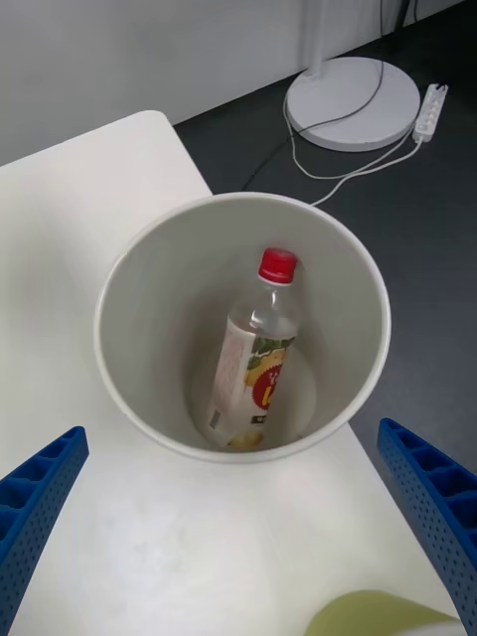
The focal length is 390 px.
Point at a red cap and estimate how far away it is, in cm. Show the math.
Position in the image: (273, 263)
Edges: (273, 283), (282, 250)
Size in pixels = sqrt((282 - 273)**2 + (283 - 250)**2) = 34 px
Actual size ~ 3.1 cm
Distance = focal length * actual size / size in pixels = 390 * 3.1 / 34 = 35.6 cm
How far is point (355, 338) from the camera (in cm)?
32.4
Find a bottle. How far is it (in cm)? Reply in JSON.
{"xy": [257, 339], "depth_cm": 34.9}
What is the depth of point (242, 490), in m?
0.437
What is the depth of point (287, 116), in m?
1.793
